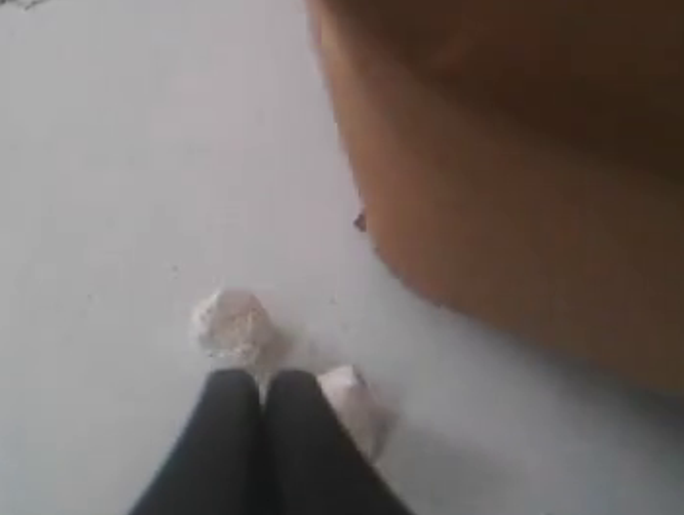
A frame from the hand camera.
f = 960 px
does the spot at pixel x=318, y=219 sit further than 46cm away from the lens
Write 1 for yes and 0 for no.
Answer:
0
Estimate the camera's range to the spot at pixel x=115, y=227. A rough figure will do. Tell me briefly.
Answer:
Depth: 25cm.
Which is further into the scene, the spot at pixel x=262, y=420 or the spot at pixel x=112, y=153? Answer in a sentence.
Answer:
That's the spot at pixel x=112, y=153.
